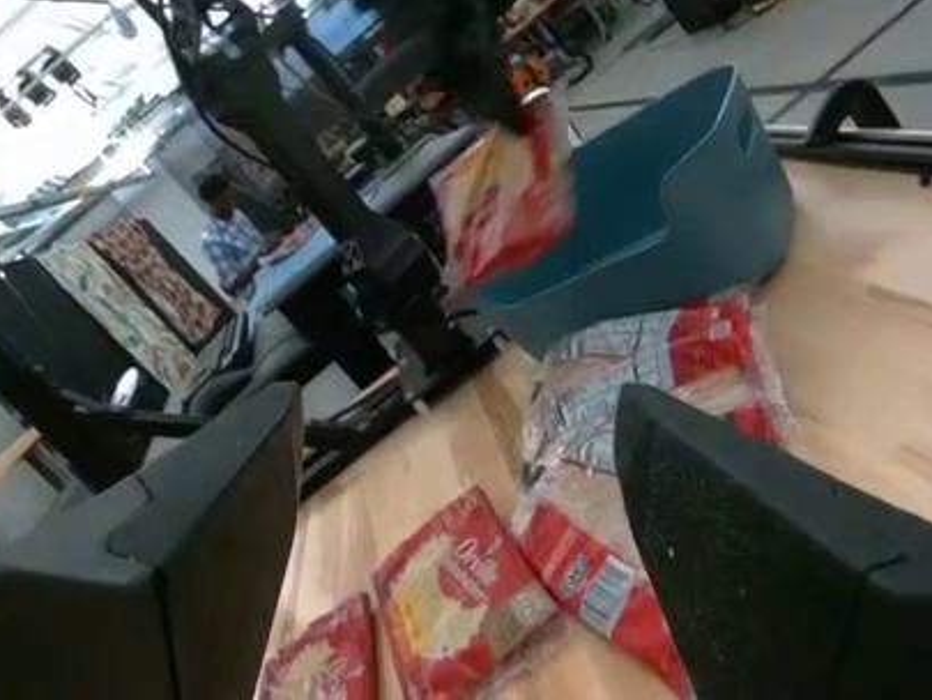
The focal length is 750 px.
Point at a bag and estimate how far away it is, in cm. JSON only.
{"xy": [505, 189], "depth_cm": 54.1}
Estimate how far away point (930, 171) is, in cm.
50.9
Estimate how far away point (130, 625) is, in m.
0.051
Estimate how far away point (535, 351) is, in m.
0.634
